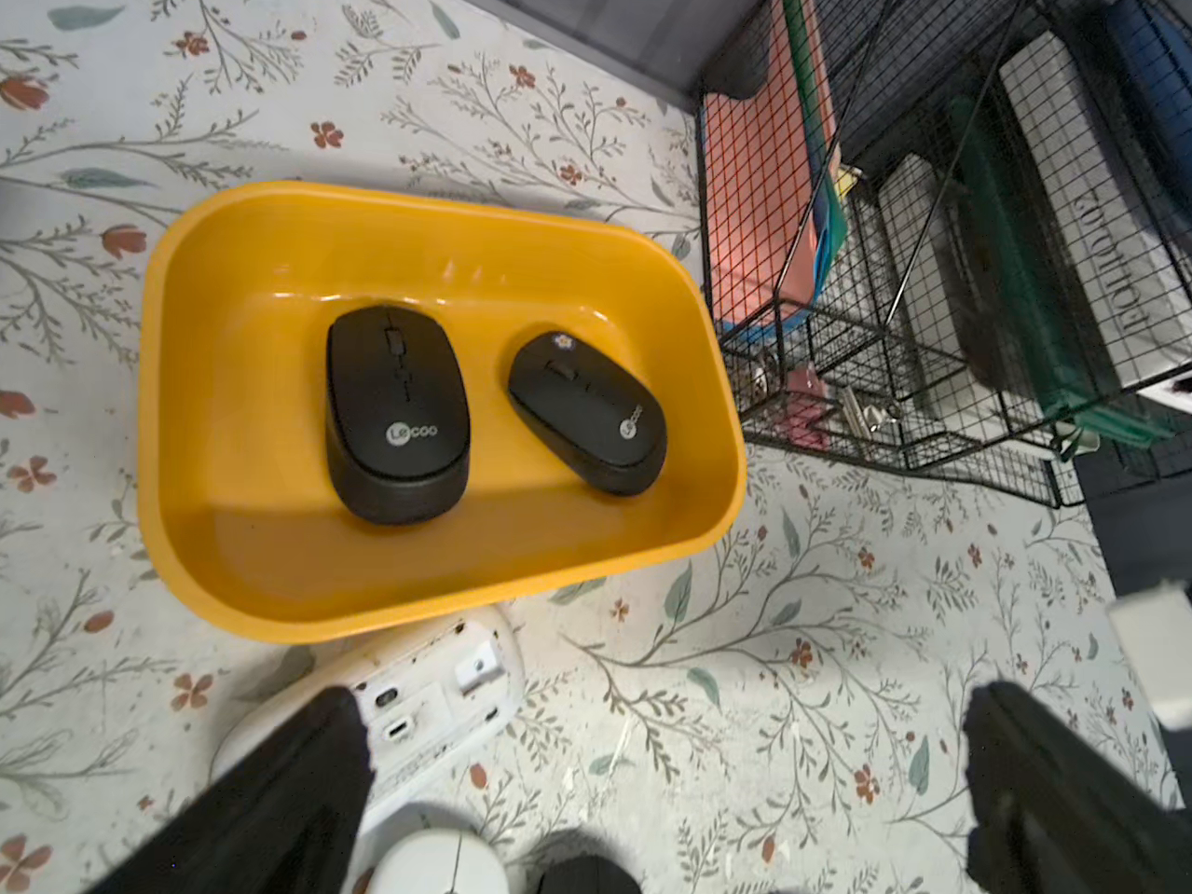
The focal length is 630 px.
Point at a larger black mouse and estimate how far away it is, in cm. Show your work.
Position in the image: (395, 412)
Endpoints: (398, 306), (398, 525)
Size in the image = 525 − 306 = 219 px
Physical size ≈ 9.5 cm
Depth = focal length × physical size ÷ size in the image = 630 × 9.5 ÷ 219 = 27.3 cm
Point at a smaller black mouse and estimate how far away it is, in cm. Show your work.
Position in the image: (588, 412)
Endpoints: (521, 349), (659, 474)
Size in the image = √((659 − 521)² + (474 − 349)²) = 186 px
Physical size ≈ 9.6 cm
Depth = focal length × physical size ÷ size in the image = 630 × 9.6 ÷ 186 = 32.5 cm
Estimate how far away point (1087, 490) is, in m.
0.62
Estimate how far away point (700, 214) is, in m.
0.48
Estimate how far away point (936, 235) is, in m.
0.55
